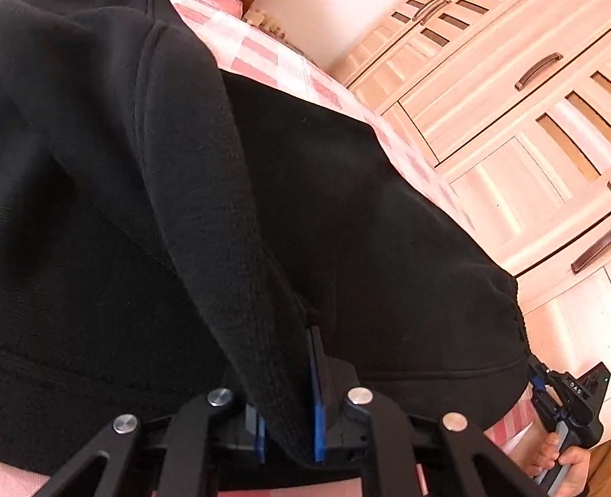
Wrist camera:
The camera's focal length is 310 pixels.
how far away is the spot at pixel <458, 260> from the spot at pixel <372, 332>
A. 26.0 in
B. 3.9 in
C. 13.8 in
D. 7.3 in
D
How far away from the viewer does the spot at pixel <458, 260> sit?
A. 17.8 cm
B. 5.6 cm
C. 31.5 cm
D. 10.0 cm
C
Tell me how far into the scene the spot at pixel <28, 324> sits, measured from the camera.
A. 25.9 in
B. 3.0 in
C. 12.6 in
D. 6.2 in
B
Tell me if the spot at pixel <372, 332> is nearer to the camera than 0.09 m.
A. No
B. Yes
A
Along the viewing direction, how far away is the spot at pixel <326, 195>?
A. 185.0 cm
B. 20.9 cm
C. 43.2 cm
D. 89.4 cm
B
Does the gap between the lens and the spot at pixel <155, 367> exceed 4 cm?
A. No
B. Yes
B
